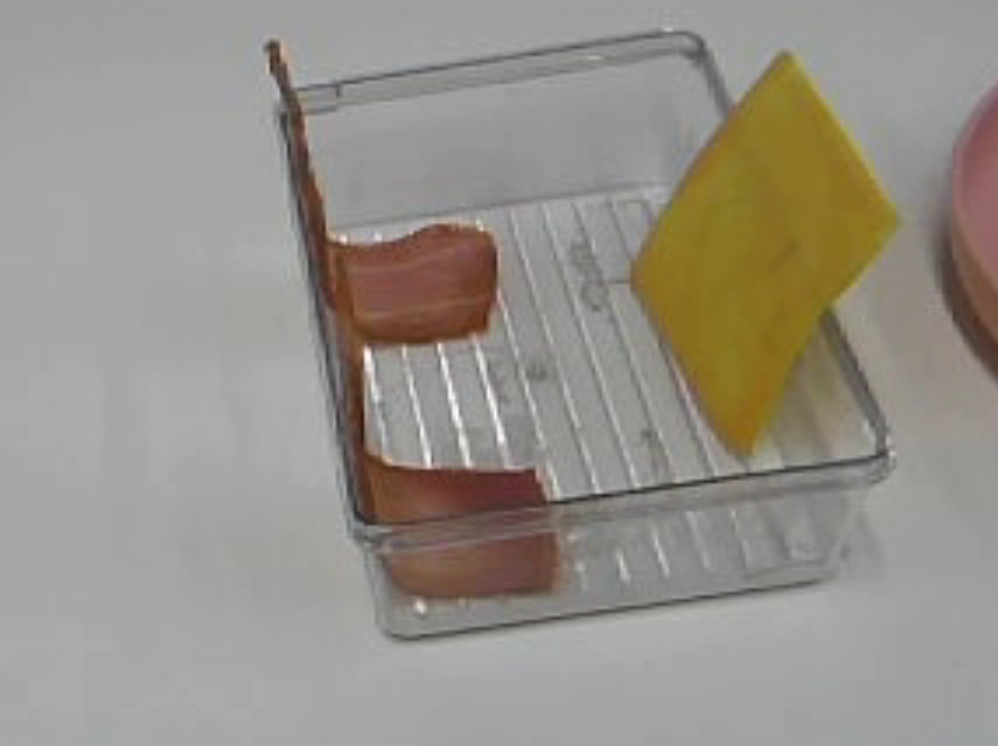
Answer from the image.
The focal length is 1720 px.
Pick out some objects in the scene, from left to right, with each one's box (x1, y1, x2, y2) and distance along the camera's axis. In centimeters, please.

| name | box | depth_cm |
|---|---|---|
| brown sausage piece | [329, 224, 497, 343] | 53.8 |
| brown sausage piece | [361, 452, 560, 599] | 47.2 |
| yellow sponge | [630, 53, 900, 455] | 46.9 |

